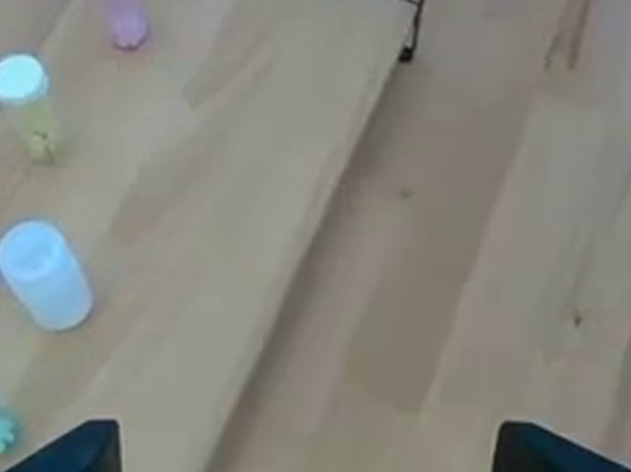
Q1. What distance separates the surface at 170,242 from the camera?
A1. approx. 44.5 cm

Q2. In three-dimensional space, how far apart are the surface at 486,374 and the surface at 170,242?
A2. approx. 18.7 cm

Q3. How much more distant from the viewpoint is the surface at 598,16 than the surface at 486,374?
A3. approx. 12.2 cm

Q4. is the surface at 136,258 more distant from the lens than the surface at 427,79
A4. no

